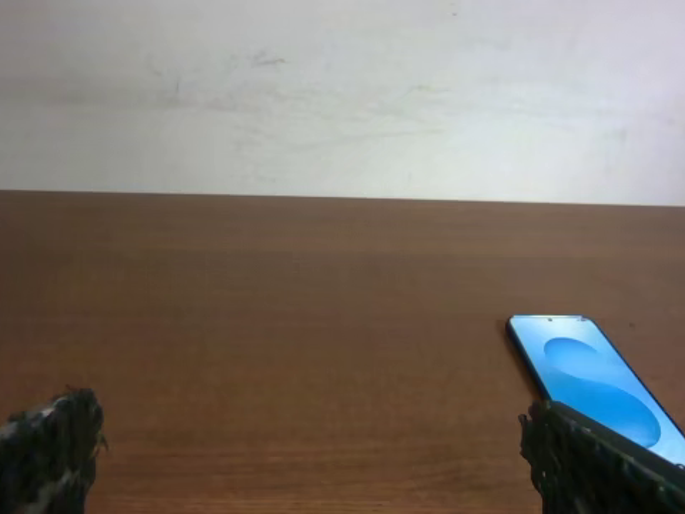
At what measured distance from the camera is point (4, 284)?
0.418 meters

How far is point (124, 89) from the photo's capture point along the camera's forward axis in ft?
1.792

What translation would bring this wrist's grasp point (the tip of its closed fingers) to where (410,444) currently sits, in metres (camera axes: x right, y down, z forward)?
(0.048, 0.085, 0.200)

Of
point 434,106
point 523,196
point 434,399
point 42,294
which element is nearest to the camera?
point 434,399

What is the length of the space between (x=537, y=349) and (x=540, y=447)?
11.42 inches

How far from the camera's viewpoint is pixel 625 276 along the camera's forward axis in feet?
1.614

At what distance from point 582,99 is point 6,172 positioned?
2.450ft

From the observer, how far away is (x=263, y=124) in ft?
1.896

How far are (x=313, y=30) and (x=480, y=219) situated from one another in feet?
0.997

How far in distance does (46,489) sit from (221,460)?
216 mm

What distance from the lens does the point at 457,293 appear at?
0.448 metres

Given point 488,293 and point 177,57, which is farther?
point 177,57

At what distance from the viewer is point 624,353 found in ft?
1.262

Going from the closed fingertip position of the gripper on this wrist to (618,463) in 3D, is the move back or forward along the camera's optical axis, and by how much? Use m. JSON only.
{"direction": "back", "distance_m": 0.019}

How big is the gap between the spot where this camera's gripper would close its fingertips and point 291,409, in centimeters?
23.2

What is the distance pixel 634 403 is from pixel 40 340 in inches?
17.50

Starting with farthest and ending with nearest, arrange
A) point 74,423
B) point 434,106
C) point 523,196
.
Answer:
1. point 523,196
2. point 434,106
3. point 74,423

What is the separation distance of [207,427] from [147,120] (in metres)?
0.419

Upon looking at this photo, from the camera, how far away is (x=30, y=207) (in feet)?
1.832

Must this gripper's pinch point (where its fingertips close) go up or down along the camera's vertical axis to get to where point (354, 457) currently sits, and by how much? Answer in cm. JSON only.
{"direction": "down", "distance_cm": 9.0}

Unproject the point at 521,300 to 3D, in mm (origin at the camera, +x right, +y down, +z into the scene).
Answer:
(168, 41, 444)

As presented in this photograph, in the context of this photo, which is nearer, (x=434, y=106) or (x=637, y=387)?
(x=637, y=387)

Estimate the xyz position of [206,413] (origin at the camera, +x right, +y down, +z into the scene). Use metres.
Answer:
(-0.091, 0.105, 0.306)

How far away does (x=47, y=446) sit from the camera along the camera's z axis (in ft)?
0.257

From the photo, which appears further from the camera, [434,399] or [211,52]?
[211,52]

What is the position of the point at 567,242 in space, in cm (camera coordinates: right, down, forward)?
(26.3, -1.8, 55.4)

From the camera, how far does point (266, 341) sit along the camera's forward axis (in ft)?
1.221
